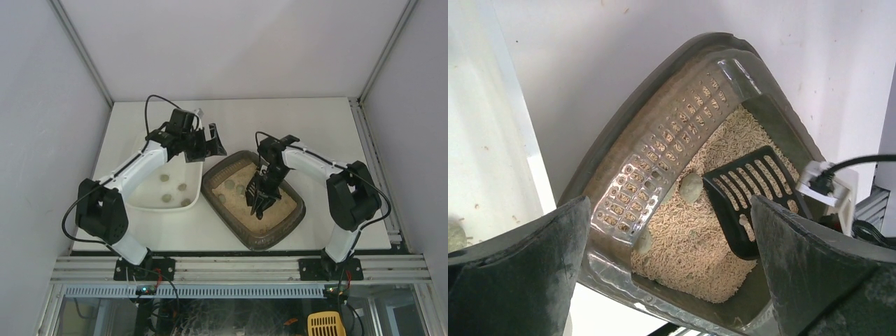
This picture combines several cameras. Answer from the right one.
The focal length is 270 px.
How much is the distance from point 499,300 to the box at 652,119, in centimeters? 15.6 cm.
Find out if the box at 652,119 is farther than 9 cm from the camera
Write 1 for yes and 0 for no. 1
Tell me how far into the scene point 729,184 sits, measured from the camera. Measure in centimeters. 30.8 cm.
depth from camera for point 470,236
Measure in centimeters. 22.4 cm.
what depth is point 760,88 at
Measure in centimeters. 24.0 cm.
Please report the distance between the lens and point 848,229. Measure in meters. 0.222 m.
